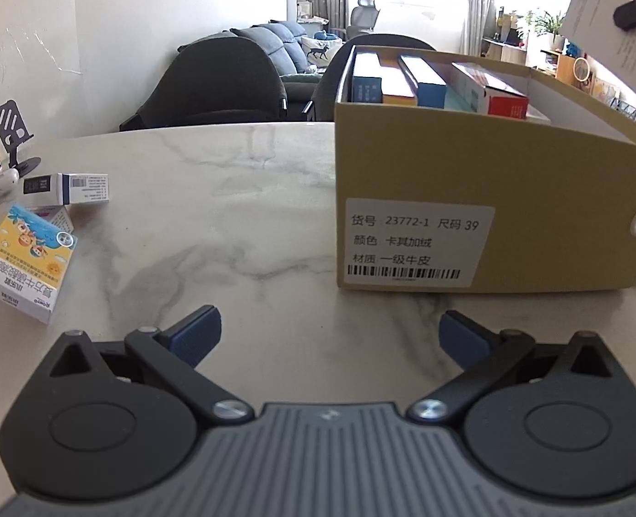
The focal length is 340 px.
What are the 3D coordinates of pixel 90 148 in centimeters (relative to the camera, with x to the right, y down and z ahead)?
(-37.0, -16.8, 44.0)

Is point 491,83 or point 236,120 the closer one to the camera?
point 491,83

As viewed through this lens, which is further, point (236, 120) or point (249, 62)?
point (236, 120)

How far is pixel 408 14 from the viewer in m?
3.606

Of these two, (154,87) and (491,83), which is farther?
(154,87)

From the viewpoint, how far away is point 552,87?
295 mm

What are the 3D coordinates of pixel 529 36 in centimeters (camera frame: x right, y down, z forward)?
(237.0, -244.3, 266.8)

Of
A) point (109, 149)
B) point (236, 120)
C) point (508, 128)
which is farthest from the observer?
point (236, 120)

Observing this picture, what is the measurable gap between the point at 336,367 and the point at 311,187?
0.192 meters

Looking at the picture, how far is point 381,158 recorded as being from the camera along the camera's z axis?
155mm

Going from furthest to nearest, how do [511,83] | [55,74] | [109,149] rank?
1. [55,74]
2. [109,149]
3. [511,83]

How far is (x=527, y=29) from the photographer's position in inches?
100.56

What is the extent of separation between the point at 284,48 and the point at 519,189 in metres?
2.350

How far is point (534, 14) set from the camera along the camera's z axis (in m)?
2.291

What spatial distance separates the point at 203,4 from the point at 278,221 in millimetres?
1598

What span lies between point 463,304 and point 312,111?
774mm

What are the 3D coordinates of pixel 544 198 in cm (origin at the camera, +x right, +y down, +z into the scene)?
(12.2, -3.0, 15.4)

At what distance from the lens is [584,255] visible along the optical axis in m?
0.174

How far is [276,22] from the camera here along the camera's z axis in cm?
246.2

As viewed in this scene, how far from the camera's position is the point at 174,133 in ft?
1.502

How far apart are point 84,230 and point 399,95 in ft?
1.011

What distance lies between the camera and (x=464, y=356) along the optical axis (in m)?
0.112

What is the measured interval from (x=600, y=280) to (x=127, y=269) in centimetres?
35.8
